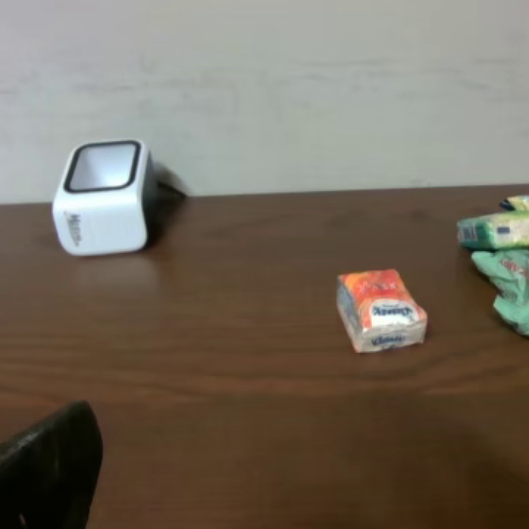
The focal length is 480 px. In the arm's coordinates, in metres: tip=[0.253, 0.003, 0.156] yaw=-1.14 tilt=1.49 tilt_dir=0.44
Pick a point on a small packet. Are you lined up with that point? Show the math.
Small packet: pixel (384, 316)
Going straight down, the gripper lands: below the picture
Error right in the picture: about 0.032 m
Error up in the picture: about 0.222 m
Picture right, in the arm's axes = (cos(yaw), sin(yaw)) = (cos(-1.14), sin(-1.14)) = (0.418, -0.909)
Picture up, in the arm's axes = (-sin(yaw), cos(yaw)) = (0.909, 0.418)
Move = error right * picture right + error up * picture up = 0.032 * (0.418, -0.909) + 0.222 * (0.909, 0.418) = (0.215, 0.064) m
New position = tip + move = (0.253, 0.003) + (0.215, 0.064) = (0.468, 0.067) m
Distance to move = sqrt(0.215^2 + 0.064^2) = 0.224 m
Lined up (within 0.02 m)? 0.224 >= 0.02, so no
